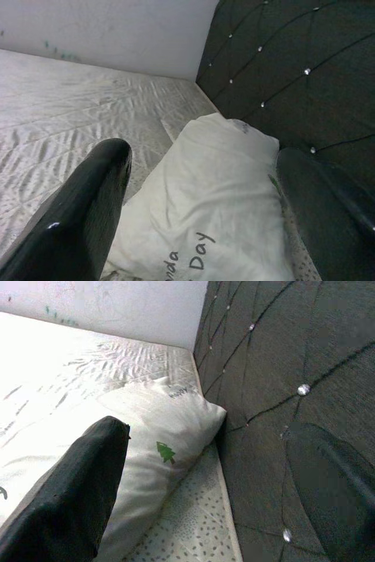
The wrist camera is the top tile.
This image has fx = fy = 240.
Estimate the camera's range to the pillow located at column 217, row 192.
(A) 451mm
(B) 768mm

A

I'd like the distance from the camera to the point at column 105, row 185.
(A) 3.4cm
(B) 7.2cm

B

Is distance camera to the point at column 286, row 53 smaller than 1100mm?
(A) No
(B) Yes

B

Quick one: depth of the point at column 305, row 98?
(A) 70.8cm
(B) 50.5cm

A

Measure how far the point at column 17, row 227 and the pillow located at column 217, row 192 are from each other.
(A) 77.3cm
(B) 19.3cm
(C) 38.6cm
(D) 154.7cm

C

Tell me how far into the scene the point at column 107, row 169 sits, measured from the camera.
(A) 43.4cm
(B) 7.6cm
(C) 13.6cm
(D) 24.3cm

B

